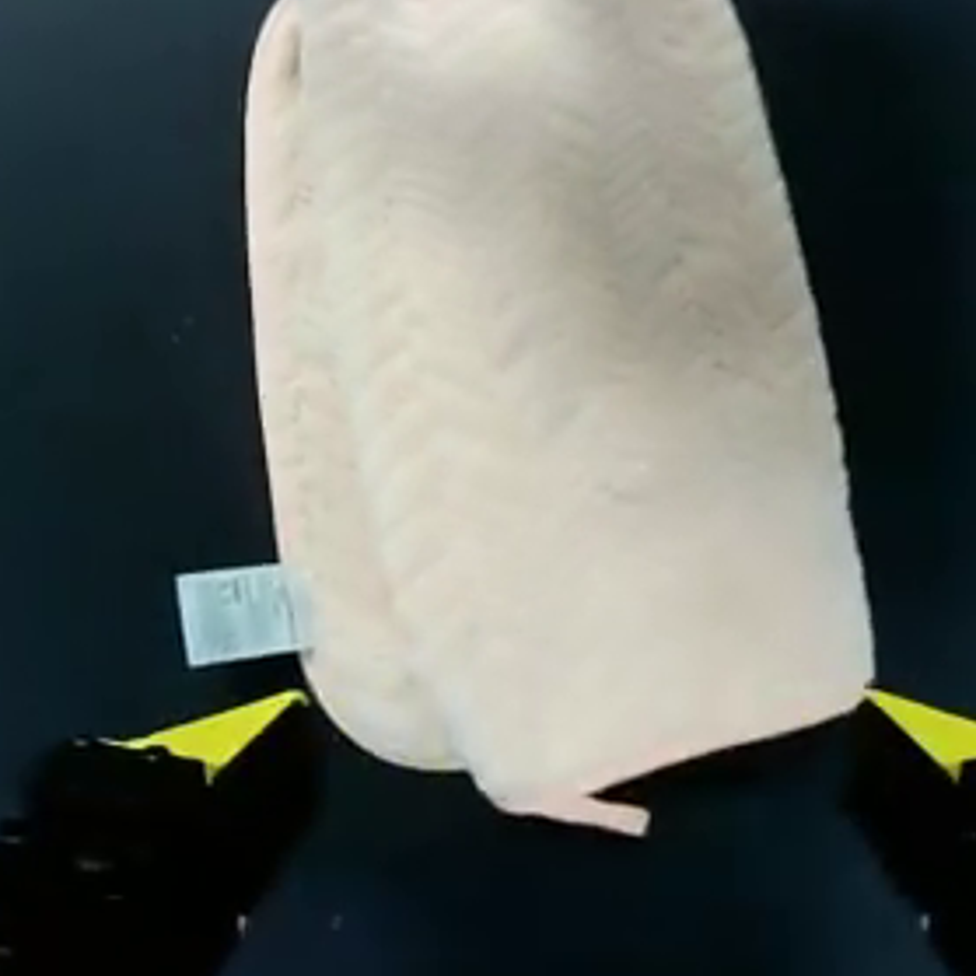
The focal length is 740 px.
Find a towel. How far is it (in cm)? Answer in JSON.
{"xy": [554, 449], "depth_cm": 23.7}
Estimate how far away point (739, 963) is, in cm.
25.6
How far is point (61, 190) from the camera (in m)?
0.239
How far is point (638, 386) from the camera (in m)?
0.245
